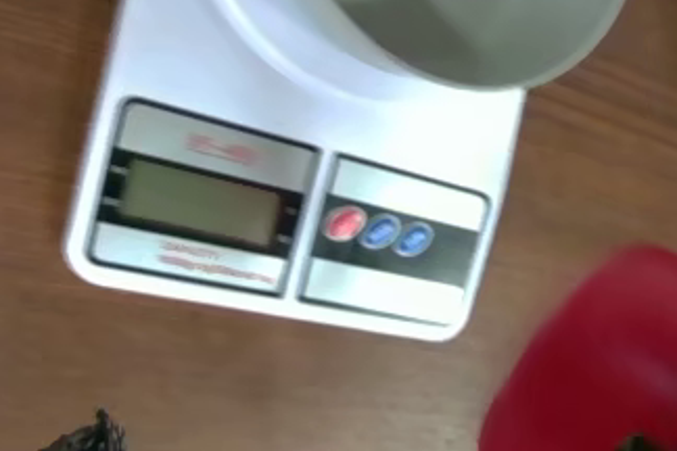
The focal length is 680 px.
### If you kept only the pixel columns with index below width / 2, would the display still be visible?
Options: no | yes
yes

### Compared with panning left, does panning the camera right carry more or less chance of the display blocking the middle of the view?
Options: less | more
less

